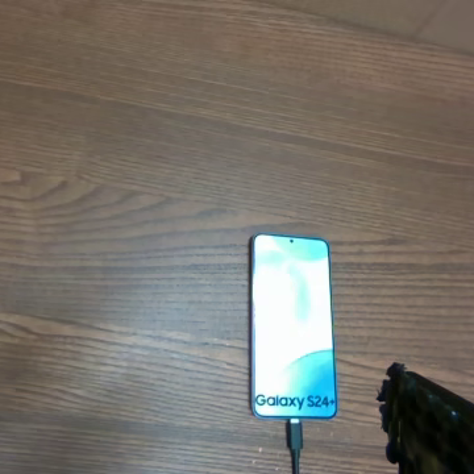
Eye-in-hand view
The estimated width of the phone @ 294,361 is 2.9 inches.
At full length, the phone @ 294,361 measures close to 6.2 inches.
